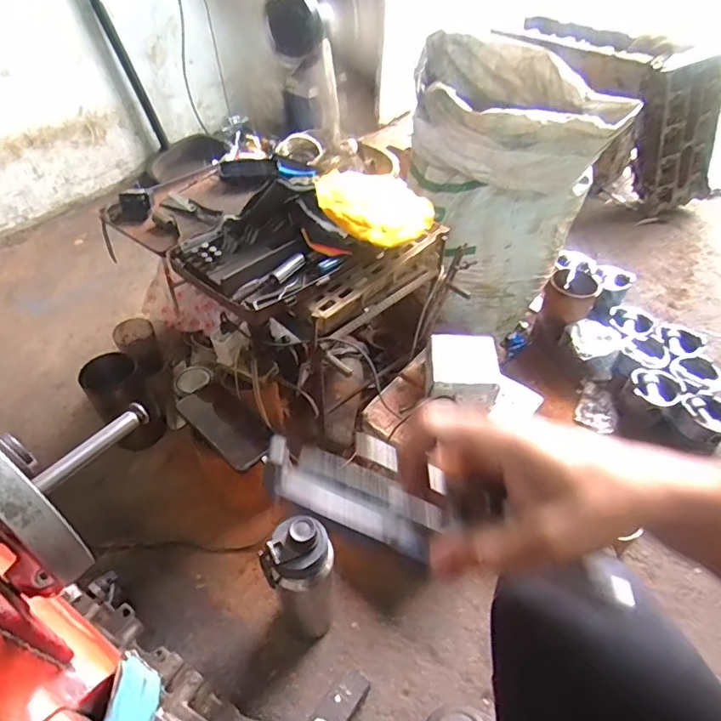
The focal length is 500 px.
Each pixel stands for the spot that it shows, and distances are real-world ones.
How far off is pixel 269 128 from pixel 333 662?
5.737 feet

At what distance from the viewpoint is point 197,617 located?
0.735 meters

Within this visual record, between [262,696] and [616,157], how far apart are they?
181.7cm

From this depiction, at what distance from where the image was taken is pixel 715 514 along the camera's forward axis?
0.848 feet

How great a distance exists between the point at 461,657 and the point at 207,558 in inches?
16.21

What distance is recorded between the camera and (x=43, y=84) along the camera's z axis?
51.36 inches

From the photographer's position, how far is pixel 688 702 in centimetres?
35.5

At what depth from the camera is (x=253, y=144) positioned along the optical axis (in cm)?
97.9

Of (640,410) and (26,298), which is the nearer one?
(640,410)

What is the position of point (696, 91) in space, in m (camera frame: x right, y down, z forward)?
(0.913, -0.730, 1.349)

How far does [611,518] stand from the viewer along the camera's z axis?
0.769ft

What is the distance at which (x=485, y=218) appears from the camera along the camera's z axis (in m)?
0.982

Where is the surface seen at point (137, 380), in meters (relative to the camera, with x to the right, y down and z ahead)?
(-0.398, 0.036, 0.886)

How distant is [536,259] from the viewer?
106.4 cm

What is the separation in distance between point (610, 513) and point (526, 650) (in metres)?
0.222

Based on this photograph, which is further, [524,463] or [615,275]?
[615,275]

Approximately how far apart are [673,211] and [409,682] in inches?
61.11

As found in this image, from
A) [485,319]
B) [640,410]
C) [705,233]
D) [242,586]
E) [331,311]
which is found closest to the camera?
[331,311]

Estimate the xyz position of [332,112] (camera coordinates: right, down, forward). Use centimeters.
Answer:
(-5.3, -45.7, 91.6)

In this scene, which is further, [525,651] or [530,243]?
[530,243]

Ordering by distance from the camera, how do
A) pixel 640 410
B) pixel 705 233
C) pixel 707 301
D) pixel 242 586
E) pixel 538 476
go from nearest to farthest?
pixel 538 476
pixel 242 586
pixel 640 410
pixel 707 301
pixel 705 233

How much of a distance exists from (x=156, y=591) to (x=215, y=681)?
0.164 metres

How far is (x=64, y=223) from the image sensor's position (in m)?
1.456
